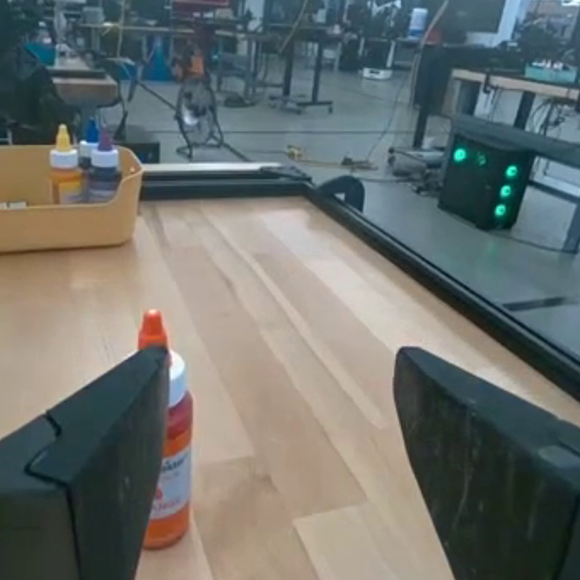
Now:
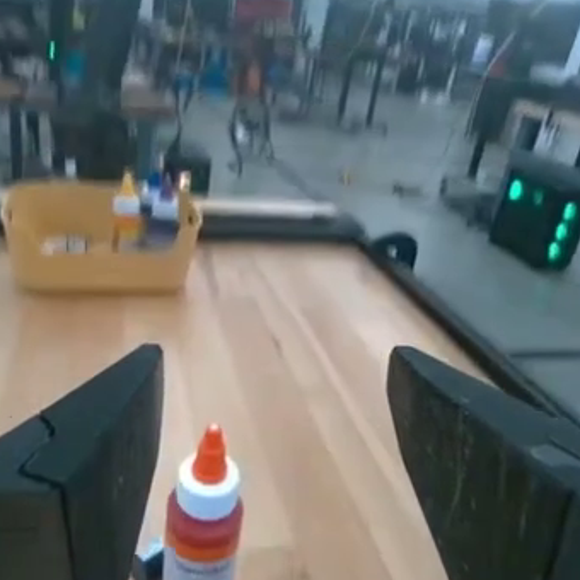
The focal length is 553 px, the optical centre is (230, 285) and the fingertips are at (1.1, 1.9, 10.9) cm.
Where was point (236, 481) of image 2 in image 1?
[181, 370]
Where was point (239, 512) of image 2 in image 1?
[188, 405]
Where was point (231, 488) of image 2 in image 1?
[176, 375]
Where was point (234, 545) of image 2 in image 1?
[187, 438]
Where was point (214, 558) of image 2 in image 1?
[165, 451]
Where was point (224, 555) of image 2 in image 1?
[177, 449]
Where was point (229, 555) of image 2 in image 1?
[182, 449]
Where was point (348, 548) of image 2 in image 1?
[310, 453]
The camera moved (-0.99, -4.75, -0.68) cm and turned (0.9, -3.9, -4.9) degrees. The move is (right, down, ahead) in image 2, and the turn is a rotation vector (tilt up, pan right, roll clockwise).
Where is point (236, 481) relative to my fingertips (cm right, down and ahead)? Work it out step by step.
Same point in image 1: (181, 370)
Lens distortion: small
With the camera's turn undone = (181, 370) rotated by (-0.9, 3.9, 4.9) degrees = (211, 376)
Parallax in y = 376 - 481 = -105 px
Pixels from centre = 376 - 285 = 91 px
Depth = (focal length * move down - pixels from centre * move ahead) / parallax = (553 * (-4.75) - 91 * (-0.68)) / (-105) = (-2626.75 - (-61.88)) / (-105) = -2564.87 / (-105) = 24.4 cm
Right of the camera = (x - centre x) * depth / focal length = (236 - 230) * 24.4 / 553 = 0.3 cm
Down from the camera = (y - centre y) * depth / focal length = (481 - 285) * 24.4 / 553 = 8.6 cm
From the fingertips = (right, down, depth) - fingertips = (0.3, 8.6, 24.4) - (1.1, 1.9, 10.9) = (-0.8, 6.7, 13.5) cm
Between the fingers? no
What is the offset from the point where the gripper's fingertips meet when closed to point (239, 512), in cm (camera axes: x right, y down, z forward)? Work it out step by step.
Same point in image 1: (188, 405)
Lens distortion: small
With the camera's turn undone = (188, 405) rotated by (-0.9, 3.9, 4.9) degrees = (215, 411)
Parallax in y = 411 - 512 = -101 px
Pixels from centre = 411 - 285 = 126 px
Depth = (focal length * move down - pixels from centre * move ahead) / parallax = (553 * (-4.75) - 126 * (-0.68)) / (-101) = (-2626.75 - (-85.68)) / (-101) = -2541.07 / (-101) = 25.2 cm
Right of the camera = (x - centre x) * depth / focal length = (239 - 230) * 25.2 / 553 = 0.4 cm
Down from the camera = (y - centre y) * depth / focal length = (512 - 285) * 25.2 / 553 = 10.3 cm
From the fingertips = (right, down, depth) - fingertips = (0.4, 10.3, 25.2) - (1.1, 1.9, 10.9) = (-0.7, 8.4, 14.3) cm
Between the fingers? no
